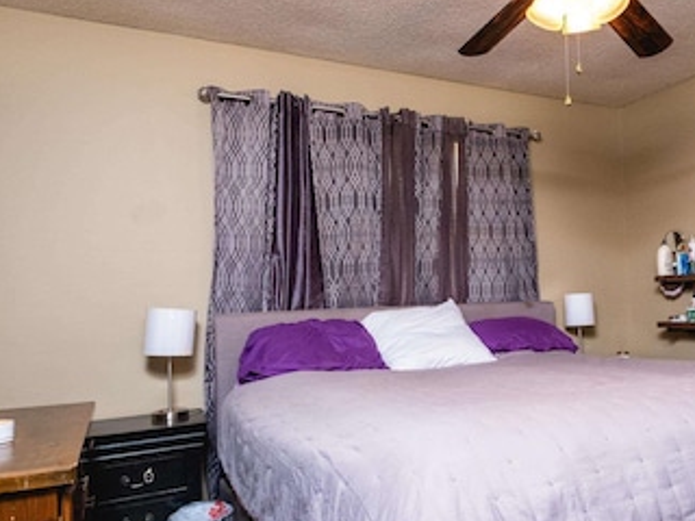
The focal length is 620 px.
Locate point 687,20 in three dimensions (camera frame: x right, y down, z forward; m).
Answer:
(1.71, -1.22, 2.92)

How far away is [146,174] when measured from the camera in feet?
11.1

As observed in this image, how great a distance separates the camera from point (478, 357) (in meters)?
2.92

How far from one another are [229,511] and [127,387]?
2.92 feet

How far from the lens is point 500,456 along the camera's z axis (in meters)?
1.27

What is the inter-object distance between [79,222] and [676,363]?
9.07 feet

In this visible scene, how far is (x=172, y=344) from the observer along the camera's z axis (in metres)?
2.97

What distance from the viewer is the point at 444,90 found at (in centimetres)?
397

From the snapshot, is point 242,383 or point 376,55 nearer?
point 242,383

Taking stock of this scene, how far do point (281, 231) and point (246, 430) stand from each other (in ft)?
4.57

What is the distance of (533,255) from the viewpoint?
12.9ft

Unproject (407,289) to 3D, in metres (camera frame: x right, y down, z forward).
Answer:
(0.37, 0.18, 3.60)

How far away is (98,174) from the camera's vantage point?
10.9 ft

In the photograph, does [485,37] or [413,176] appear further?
[413,176]

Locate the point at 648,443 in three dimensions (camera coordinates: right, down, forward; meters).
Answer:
(0.73, 0.45, 1.35)

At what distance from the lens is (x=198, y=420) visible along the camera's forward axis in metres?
2.94

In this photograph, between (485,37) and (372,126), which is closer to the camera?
(485,37)

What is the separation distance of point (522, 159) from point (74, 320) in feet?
8.76

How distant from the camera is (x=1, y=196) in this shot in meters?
3.16

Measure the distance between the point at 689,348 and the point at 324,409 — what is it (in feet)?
9.32

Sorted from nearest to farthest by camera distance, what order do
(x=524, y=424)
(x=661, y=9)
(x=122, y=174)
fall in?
1. (x=524, y=424)
2. (x=661, y=9)
3. (x=122, y=174)

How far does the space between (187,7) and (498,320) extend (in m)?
2.15

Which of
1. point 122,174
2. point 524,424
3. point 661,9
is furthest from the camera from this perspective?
point 122,174
